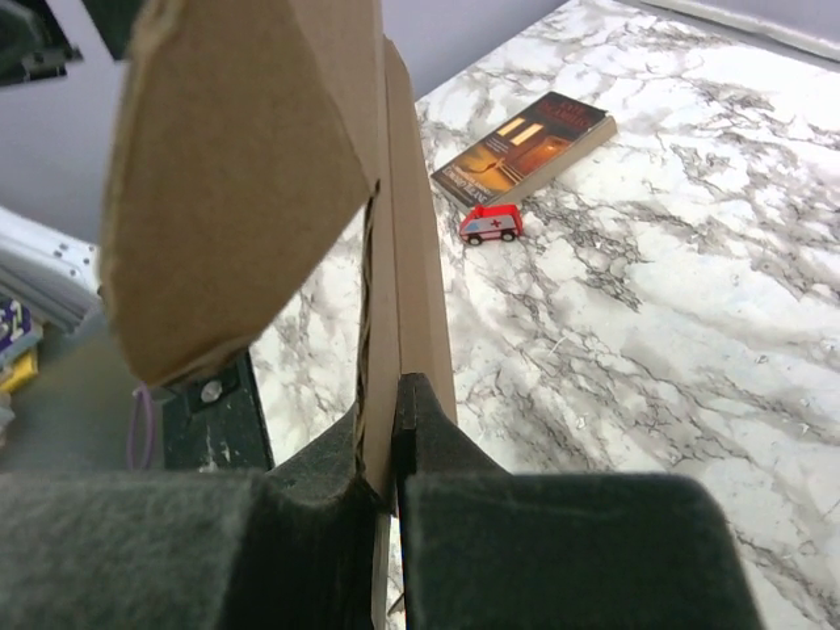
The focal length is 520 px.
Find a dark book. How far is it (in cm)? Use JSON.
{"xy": [558, 130], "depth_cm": 61.5}
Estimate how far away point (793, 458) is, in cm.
34.8
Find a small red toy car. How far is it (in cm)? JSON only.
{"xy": [488, 222], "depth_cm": 55.9}
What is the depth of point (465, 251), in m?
0.592
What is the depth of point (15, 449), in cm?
73.3
